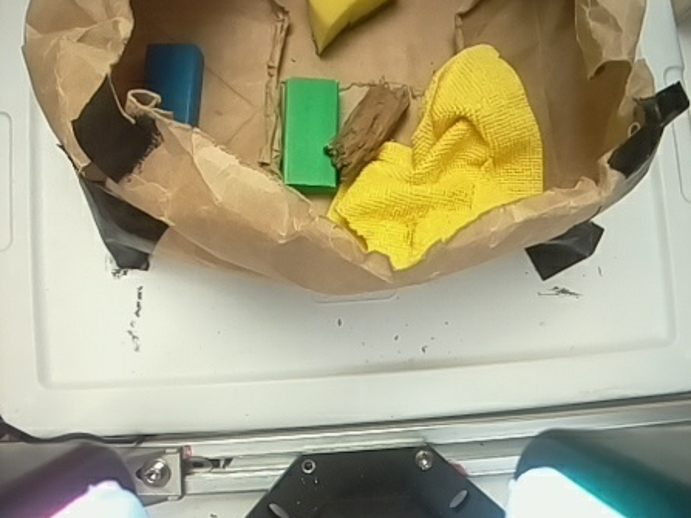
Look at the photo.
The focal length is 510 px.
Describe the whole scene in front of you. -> A crumpled brown paper bag or liner is taped with black tape to a white plastic surface, and it holds some colored blocks, a yellow cloth and a rough brown object. Below it are a metal rail and dark mechanical parts, with glowing lights at the bottom corners.
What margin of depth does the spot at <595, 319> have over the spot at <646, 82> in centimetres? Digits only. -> 9.8
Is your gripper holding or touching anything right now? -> No, the gripper doesn't appear to be holding or touching anything.
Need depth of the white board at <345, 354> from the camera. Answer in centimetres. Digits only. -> 28.0
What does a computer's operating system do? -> It manages the computer's hardware and lets other programs run on it.
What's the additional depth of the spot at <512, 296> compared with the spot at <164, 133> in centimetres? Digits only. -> 12.4
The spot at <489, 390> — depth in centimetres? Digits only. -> 28.1
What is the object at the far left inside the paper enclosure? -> It is a blue block.
